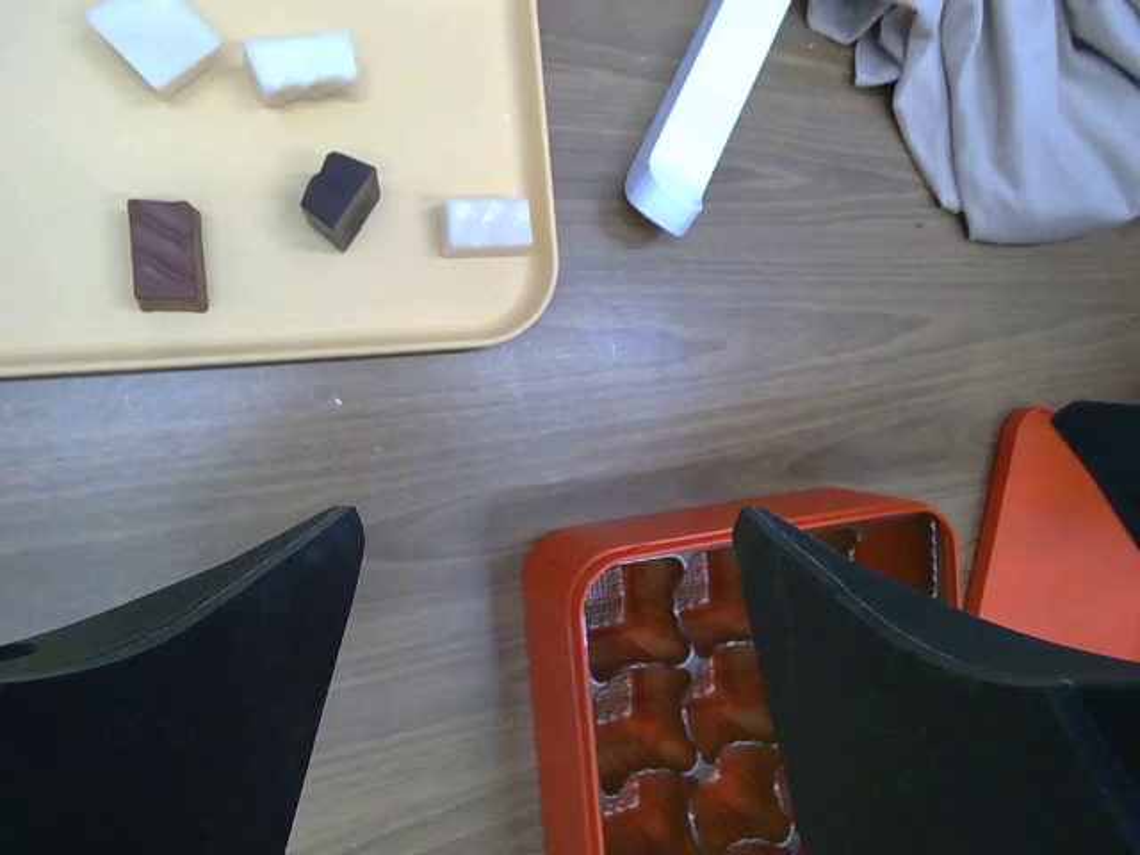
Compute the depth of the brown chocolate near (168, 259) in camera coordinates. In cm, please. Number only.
22.5
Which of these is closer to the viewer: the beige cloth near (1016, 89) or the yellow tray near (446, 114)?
yellow tray
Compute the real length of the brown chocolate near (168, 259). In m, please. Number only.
0.035
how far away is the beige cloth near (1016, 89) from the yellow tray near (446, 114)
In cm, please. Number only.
28.6
